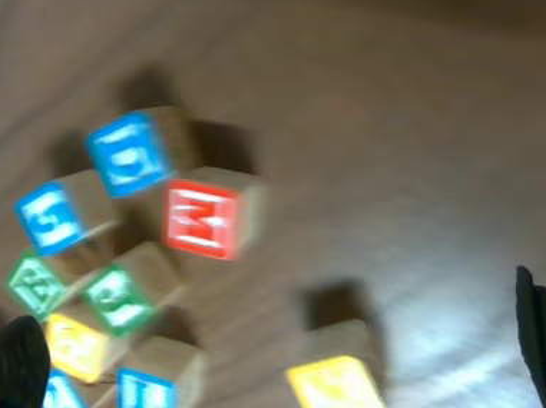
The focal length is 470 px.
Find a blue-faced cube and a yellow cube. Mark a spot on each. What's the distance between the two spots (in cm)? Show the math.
Blue-faced cube: at (139, 149), depth ≈ 19.5 cm
Yellow cube: at (331, 382), depth ≈ 18.6 cm
Gap across the image ≈ 12.3 cm
Depth gap = 19.5 − 18.6 = 0.9 cm
Straight-line distance = √(gap across the image² + depth gap²) = √(12.3² + 0.9²) = 12.3 cm
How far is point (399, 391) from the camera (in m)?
0.210
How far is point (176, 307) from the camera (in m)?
0.241
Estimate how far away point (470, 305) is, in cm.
19.2
